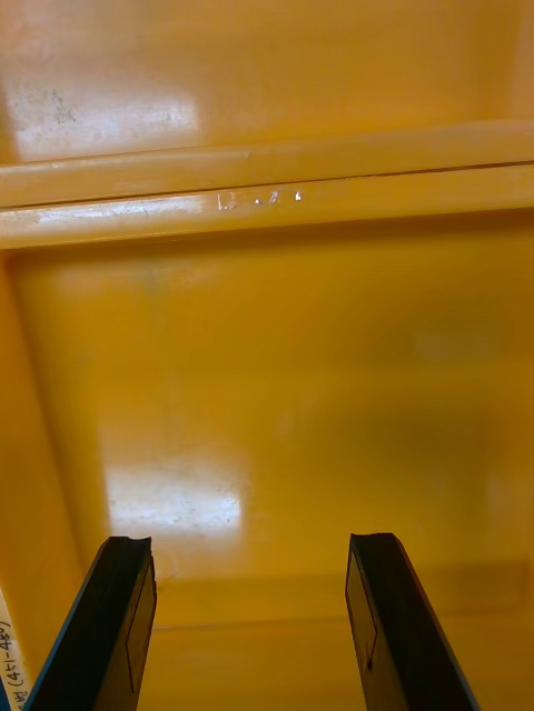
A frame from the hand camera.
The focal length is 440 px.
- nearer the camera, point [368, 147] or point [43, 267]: point [368, 147]
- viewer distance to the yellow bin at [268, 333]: 25 cm
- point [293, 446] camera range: 27 cm
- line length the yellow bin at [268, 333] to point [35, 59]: 18 cm
